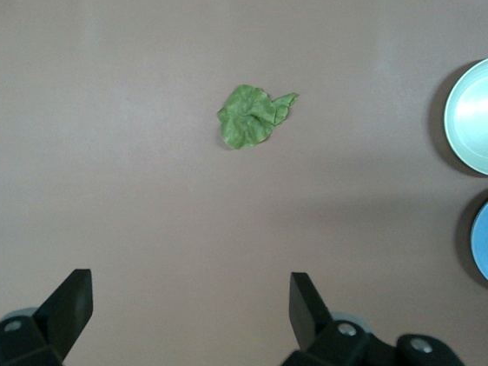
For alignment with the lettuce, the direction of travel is right.
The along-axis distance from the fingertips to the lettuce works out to 426 mm.
